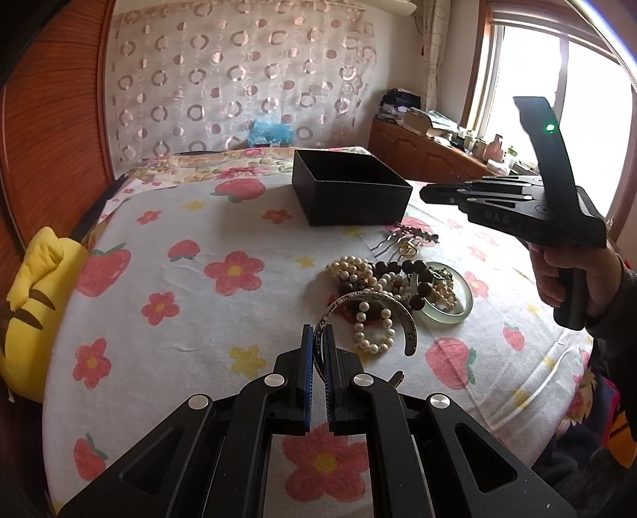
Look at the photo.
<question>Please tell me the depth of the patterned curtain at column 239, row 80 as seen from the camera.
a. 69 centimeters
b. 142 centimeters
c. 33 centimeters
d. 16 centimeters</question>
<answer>b</answer>
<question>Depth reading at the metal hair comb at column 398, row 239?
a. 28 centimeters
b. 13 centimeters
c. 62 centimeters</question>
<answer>a</answer>
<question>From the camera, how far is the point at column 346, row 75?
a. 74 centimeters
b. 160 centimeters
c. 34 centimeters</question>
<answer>b</answer>
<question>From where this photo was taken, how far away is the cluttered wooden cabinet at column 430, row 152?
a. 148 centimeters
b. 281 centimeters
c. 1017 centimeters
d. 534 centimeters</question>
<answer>a</answer>
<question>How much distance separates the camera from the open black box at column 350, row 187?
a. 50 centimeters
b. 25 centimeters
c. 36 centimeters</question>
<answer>b</answer>
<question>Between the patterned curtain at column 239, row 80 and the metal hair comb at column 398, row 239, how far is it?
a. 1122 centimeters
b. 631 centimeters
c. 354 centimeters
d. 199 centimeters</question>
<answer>d</answer>
